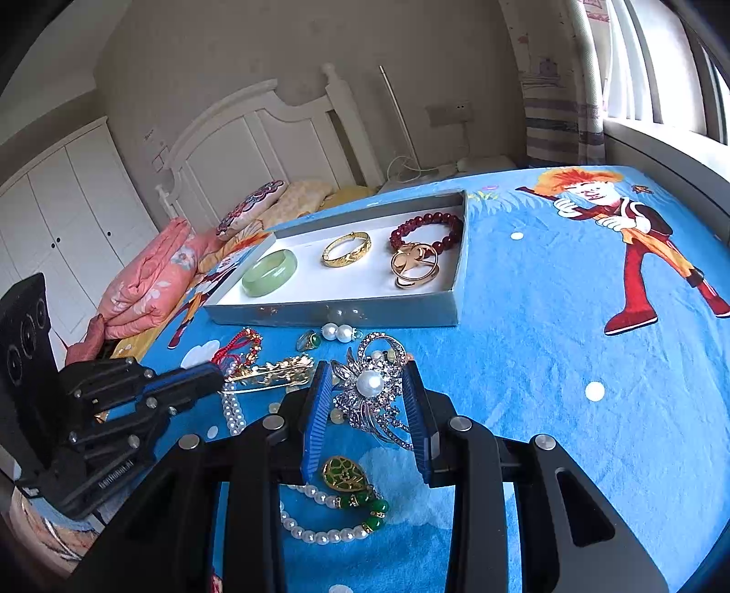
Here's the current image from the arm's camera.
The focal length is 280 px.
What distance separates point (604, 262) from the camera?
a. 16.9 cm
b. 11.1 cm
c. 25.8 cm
a. 16.9 cm
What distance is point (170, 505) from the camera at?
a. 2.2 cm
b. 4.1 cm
b. 4.1 cm
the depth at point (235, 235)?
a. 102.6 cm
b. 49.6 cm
a. 102.6 cm
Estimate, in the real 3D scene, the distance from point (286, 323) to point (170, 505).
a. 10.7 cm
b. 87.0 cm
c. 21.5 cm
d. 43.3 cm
c. 21.5 cm
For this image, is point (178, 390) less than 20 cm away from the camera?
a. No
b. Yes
b. Yes
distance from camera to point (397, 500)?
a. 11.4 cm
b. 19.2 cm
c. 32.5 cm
a. 11.4 cm
